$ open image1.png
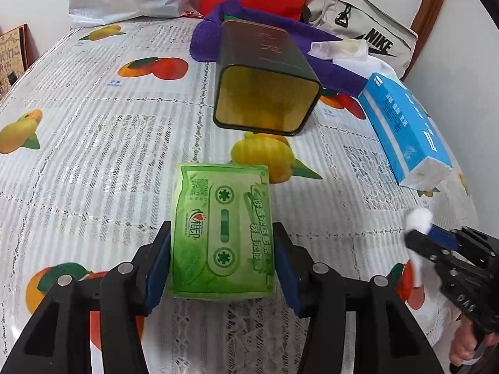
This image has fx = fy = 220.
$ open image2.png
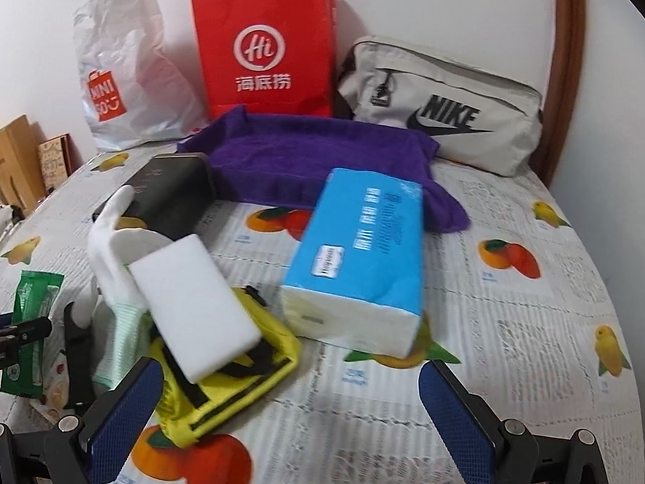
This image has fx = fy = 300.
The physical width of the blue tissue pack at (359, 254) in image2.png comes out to 8.6 cm.
